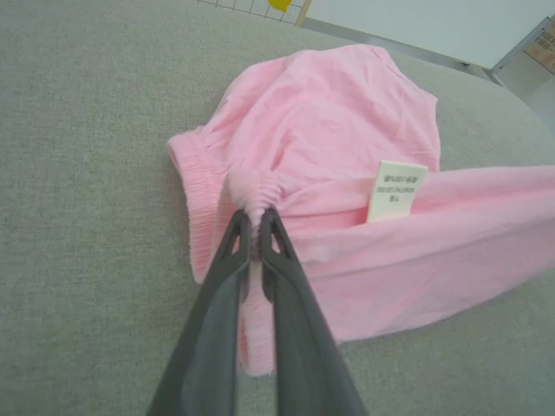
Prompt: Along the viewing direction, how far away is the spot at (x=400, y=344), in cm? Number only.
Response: 20.3

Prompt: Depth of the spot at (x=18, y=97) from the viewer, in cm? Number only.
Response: 16.6

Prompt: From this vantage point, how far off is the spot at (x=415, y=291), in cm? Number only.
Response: 19.9

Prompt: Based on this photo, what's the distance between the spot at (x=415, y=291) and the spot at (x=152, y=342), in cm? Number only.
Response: 16.7

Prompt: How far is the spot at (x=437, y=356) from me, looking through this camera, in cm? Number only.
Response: 21.2

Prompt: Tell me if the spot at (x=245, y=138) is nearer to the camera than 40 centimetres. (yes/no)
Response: yes

